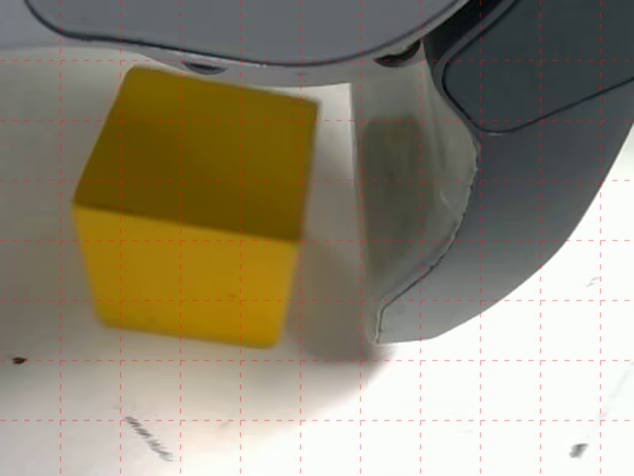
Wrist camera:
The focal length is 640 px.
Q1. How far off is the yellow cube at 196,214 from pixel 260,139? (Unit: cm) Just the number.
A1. 2.3

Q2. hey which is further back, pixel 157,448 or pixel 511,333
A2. pixel 511,333

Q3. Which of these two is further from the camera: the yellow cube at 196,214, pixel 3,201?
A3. pixel 3,201

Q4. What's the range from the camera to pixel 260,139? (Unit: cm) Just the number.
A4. 12.9

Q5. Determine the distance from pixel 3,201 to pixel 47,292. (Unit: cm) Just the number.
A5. 2.9

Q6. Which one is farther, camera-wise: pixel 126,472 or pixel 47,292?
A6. pixel 47,292

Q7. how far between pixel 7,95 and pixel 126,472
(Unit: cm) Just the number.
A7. 11.2

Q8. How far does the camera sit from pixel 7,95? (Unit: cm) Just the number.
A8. 18.3

